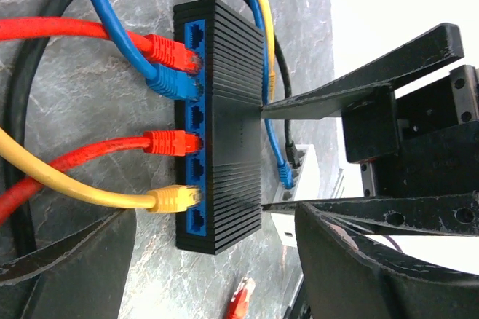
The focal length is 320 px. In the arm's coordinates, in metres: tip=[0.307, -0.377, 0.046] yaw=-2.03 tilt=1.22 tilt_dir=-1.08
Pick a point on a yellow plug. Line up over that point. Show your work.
Yellow plug: pixel (173, 198)
Going straight down, the gripper lands at: (181, 208)
Gap right in the picture: about -0.006 m
Gap up in the picture: about 0.005 m
Picture right, in the arm's axes = (cos(yaw), sin(yaw)) = (cos(-2.03), sin(-2.03)) = (-0.443, -0.896)
Picture up, in the arm's axes = (-sin(yaw), cos(yaw)) = (0.896, -0.443)
Move = gap right * picture right + gap up * picture up = -0.006 * (-0.443, -0.896) + 0.005 * (0.896, -0.443) = (0.007, 0.003) m
New position = tip + move = (0.307, -0.377) + (0.007, 0.003) = (0.314, -0.374) m
Distance to move = sqrt(0.007^2 + 0.003^2) = 0.008 m
Lined up before moving (within 0.02 m)? 0.008 < 0.02, so yes
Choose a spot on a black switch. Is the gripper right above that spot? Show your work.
Black switch: pixel (224, 127)
Going straight down, the gripper lands at: (181, 208)
Gap right in the picture: about 0.031 m
Gap up in the picture: about 0.044 m
Picture right, in the arm's axes = (cos(yaw), sin(yaw)) = (cos(-2.03), sin(-2.03)) = (-0.443, -0.896)
Picture up, in the arm's axes = (-sin(yaw), cos(yaw)) = (0.896, -0.443)
Move = gap right * picture right + gap up * picture up = 0.031 * (-0.443, -0.896) + 0.044 * (0.896, -0.443) = (0.026, -0.047) m
New position = tip + move = (0.307, -0.377) + (0.026, -0.047) = (0.333, -0.424) m
Distance to move = sqrt(0.026^2 + (-0.047)^2) = 0.054 m
Lined up (within 0.02 m)? 0.054 >= 0.02, so no
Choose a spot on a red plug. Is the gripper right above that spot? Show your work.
Red plug: pixel (169, 141)
Going straight down, the gripper lands at: (181, 208)
Gap right in the picture: about -0.006 m
Gap up in the picture: about 0.034 m
Picture right, in the arm's axes = (cos(yaw), sin(yaw)) = (cos(-2.03), sin(-2.03)) = (-0.443, -0.896)
Picture up, in the arm's axes = (-sin(yaw), cos(yaw)) = (0.896, -0.443)
Move = gap right * picture right + gap up * picture up = -0.006 * (-0.443, -0.896) + 0.034 * (0.896, -0.443) = (0.033, -0.010) m
New position = tip + move = (0.307, -0.377) + (0.033, -0.010) = (0.340, -0.387) m
Distance to move = sqrt(0.033^2 + (-0.010)^2) = 0.034 m
Lined up (within 0.02 m)? 0.034 >= 0.02, so no
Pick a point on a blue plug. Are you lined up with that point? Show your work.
Blue plug: pixel (173, 83)
Going straight down, the gripper lands at: (181, 208)
Gap right in the picture: about -0.006 m
Gap up in the picture: about 0.062 m
Picture right, in the arm's axes = (cos(yaw), sin(yaw)) = (cos(-2.03), sin(-2.03)) = (-0.443, -0.896)
Picture up, in the arm's axes = (-sin(yaw), cos(yaw)) = (0.896, -0.443)
Move = gap right * picture right + gap up * picture up = -0.006 * (-0.443, -0.896) + 0.062 * (0.896, -0.443) = (0.058, -0.022) m
New position = tip + move = (0.307, -0.377) + (0.058, -0.022) = (0.365, -0.399) m
Distance to move = sqrt(0.058^2 + (-0.022)^2) = 0.062 m
Lined up (within 0.02 m)? 0.062 >= 0.02, so no
